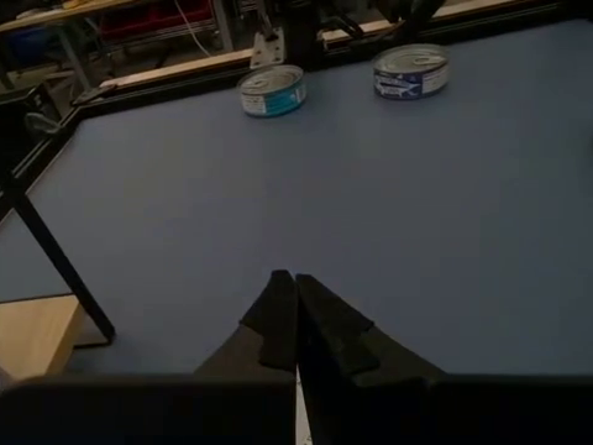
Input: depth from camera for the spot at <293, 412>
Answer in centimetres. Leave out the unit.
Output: 3.7
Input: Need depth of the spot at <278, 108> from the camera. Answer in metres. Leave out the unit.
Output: 0.484
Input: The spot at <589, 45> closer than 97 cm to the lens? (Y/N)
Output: Y.
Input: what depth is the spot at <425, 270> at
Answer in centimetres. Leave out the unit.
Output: 27.5
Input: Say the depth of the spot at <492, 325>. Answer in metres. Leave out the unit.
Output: 0.237
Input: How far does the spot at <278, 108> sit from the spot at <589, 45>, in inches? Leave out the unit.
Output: 14.4
